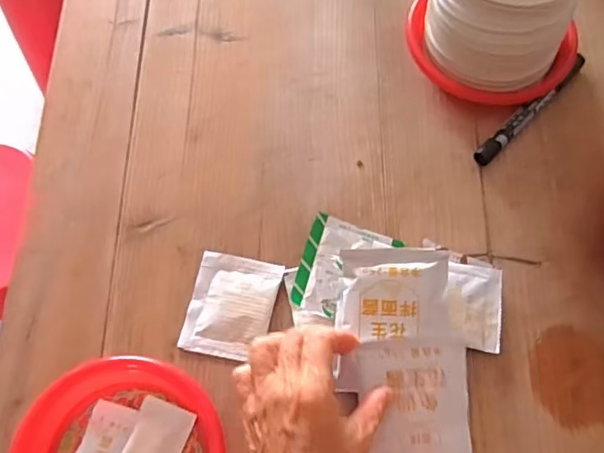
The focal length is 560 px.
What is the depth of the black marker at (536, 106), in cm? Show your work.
Edge pixels: (475, 163), (584, 57)
True span across the line of sight: about 12.7 cm
Span in pixels = sqrt((584 - 475)^2 + (163 - 57)^2) = 152 px
Distance = focal length * true span / span in pixels = 560 * 12.7 / 152 = 46.8 cm
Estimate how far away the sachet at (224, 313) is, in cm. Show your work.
Edge pixels: (244, 257), (216, 357)
True span across the line of sight: about 7.9 cm
Span in pixels = sqrt((244 - 216)^2 + (357 - 257)^2) = 104 px
Distance = focal length * true span / span in pixels = 560 * 7.9 / 104 = 42.5 cm
